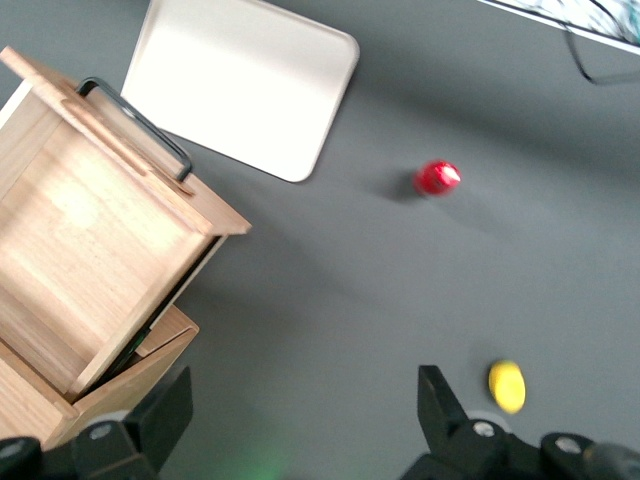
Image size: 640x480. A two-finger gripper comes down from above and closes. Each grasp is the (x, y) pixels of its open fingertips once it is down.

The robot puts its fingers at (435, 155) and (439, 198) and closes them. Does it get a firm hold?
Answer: Yes

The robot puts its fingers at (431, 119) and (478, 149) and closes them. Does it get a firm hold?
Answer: No

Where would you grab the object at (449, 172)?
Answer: [[431, 156], [447, 198]]

